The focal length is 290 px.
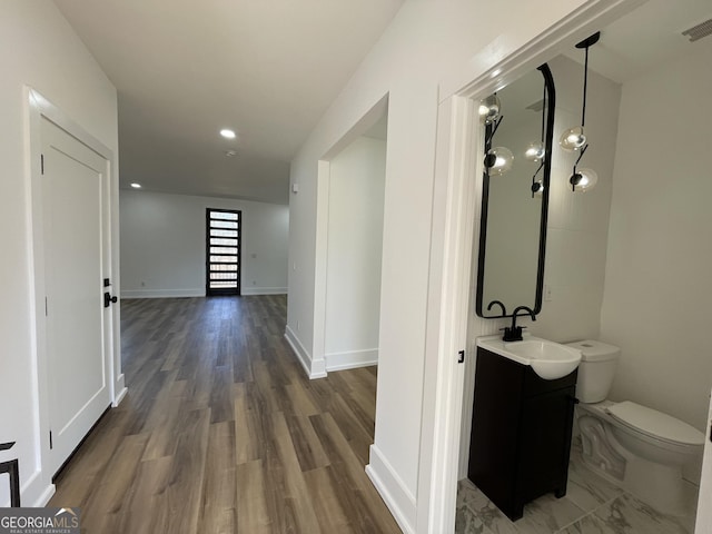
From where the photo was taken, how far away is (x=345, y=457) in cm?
195

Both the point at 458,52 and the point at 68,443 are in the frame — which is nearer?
the point at 458,52

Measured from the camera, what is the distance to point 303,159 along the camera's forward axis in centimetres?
356

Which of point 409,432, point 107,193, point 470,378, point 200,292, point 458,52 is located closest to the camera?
point 458,52

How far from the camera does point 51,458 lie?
5.27ft

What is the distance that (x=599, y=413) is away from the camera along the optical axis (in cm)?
185

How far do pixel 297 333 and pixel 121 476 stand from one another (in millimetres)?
2267

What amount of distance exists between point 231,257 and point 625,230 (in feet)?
26.1

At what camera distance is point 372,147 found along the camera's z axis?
10.8 ft

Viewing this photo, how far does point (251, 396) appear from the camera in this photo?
8.80ft

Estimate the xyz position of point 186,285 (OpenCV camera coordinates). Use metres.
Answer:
(-4.37, 0.47, 7.45)

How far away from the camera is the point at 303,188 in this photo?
11.9 ft

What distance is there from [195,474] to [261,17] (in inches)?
105

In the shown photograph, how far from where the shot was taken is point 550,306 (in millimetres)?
2025

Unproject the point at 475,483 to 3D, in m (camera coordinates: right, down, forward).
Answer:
(0.73, 1.32, 1.77)

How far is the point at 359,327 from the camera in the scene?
3.46 meters

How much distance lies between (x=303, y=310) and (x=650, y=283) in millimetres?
3146

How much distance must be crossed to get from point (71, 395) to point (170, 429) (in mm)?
664

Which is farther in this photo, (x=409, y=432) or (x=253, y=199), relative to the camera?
(x=253, y=199)

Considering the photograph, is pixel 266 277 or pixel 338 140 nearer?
pixel 338 140

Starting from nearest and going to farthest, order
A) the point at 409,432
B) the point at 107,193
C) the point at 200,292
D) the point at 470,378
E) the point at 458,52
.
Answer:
the point at 458,52, the point at 409,432, the point at 470,378, the point at 107,193, the point at 200,292

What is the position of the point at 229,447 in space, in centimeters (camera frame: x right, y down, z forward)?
(-87, 124, 199)

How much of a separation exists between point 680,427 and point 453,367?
5.01ft
